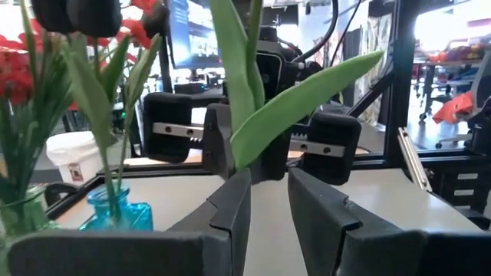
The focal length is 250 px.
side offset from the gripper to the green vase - Left by 10.3 in
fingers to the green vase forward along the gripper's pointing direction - 5.3 in
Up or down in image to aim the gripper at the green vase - Down
